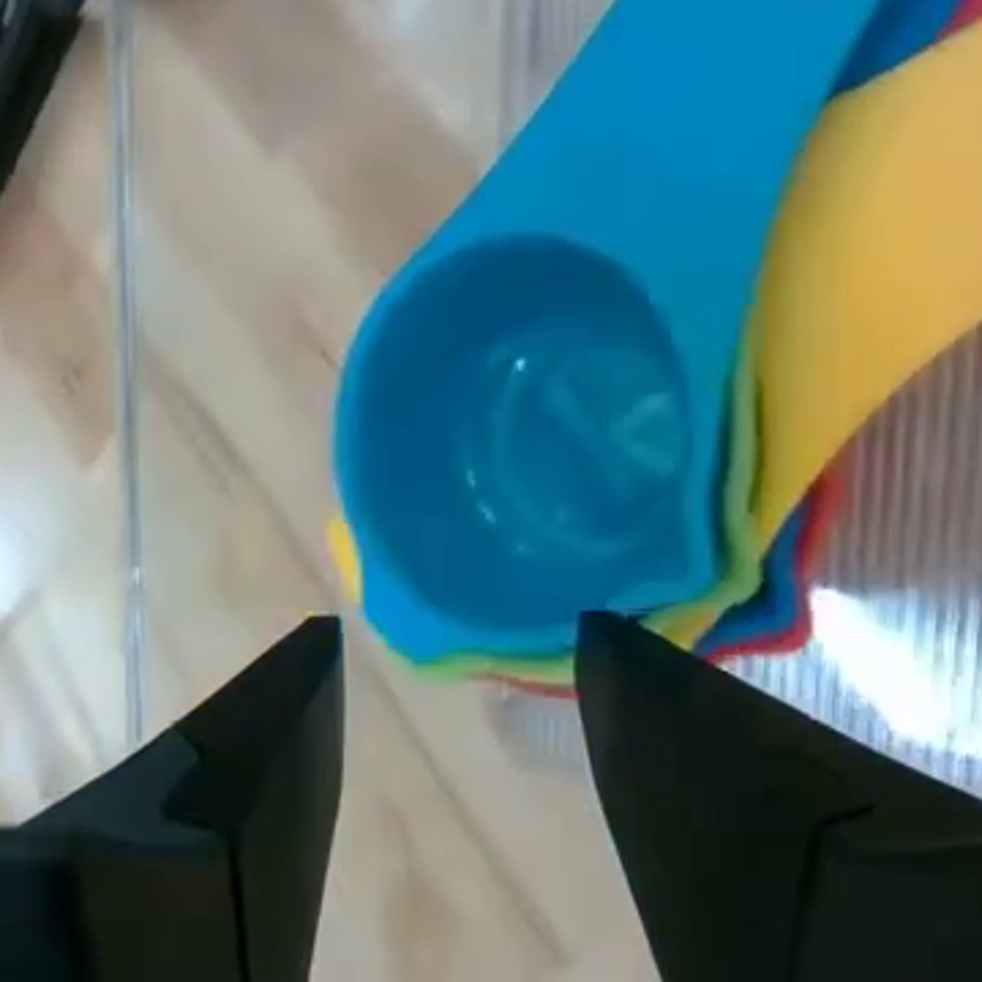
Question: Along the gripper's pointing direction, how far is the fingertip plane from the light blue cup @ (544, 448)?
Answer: In the gripper's forward direction, the gap from the tips to the light blue cup @ (544, 448) measures 2.5in.

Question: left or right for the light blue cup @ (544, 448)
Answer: In the photo, the light blue cup @ (544, 448) is found to the right of the gripper.

